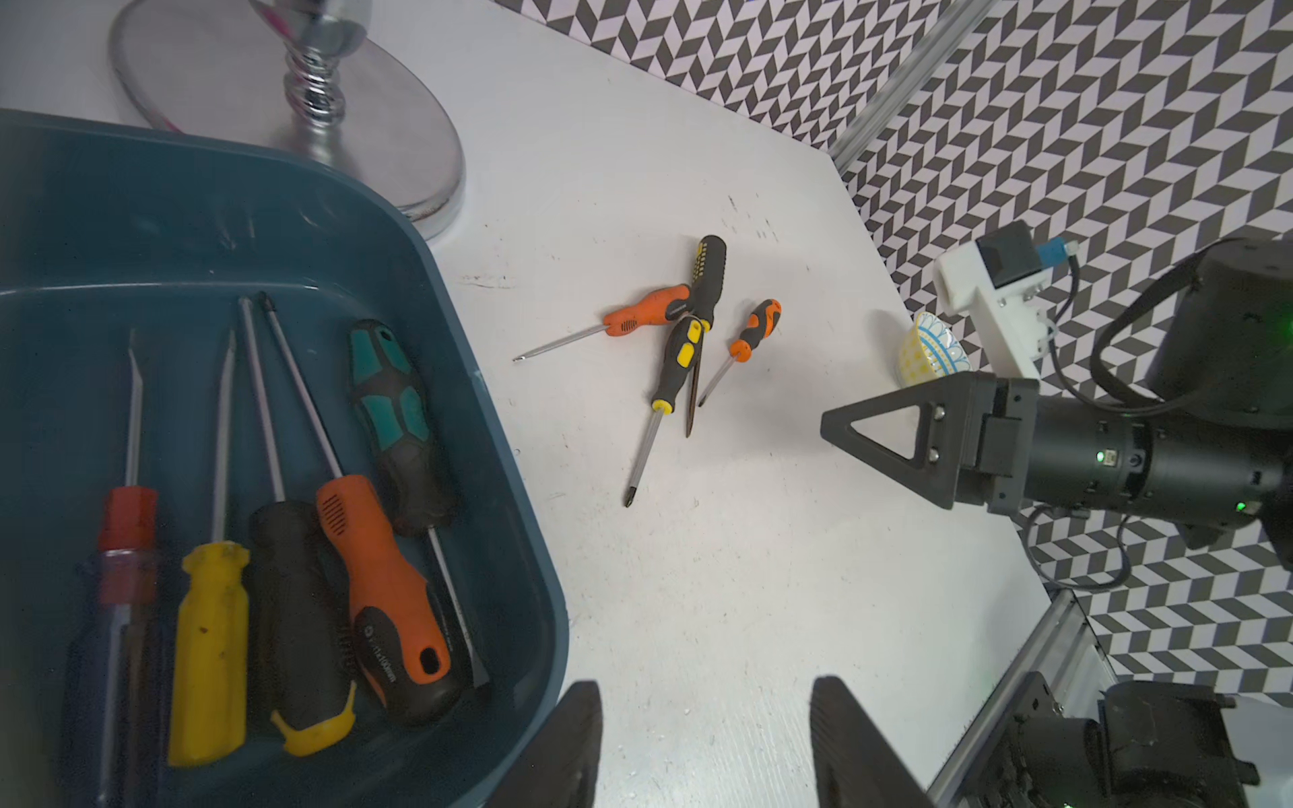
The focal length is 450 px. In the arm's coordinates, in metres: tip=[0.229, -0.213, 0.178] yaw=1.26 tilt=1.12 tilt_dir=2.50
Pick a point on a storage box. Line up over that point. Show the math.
Storage box: pixel (489, 433)
Going straight down, the gripper lands at: (513, 704)
Error right in the image ~ -0.035 m
Error up in the image ~ 0.091 m
Image right, in the arm's axes = (cos(yaw), sin(yaw)) = (cos(1.26), sin(1.26)) = (0.306, 0.952)
Image up, in the arm's axes = (-sin(yaw), cos(yaw)) = (-0.952, 0.306)
Move = error right * image right + error up * image up = -0.035 * (0.306, 0.952) + 0.091 * (-0.952, 0.306) = (-0.097, -0.005) m
Goal = tip + move = (0.229, -0.213) + (-0.097, -0.005) = (0.132, -0.218) m
Length of the move = sqrt((-0.097)**2 + (-0.005)**2) = 0.097 m
Already lined up (within 0.02 m)? 0.097 >= 0.02, so no
